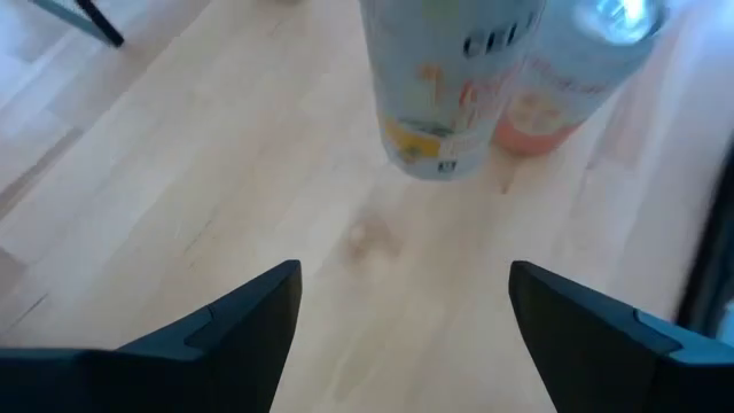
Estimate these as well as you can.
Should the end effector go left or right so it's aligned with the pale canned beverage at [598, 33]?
Confirmed: right.
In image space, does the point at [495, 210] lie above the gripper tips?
Yes.
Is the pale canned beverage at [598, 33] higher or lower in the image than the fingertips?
In the image, the pale canned beverage at [598, 33] appears higher than the fingertips.
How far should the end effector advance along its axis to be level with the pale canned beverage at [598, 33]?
I'd say 11.5 centimetres.
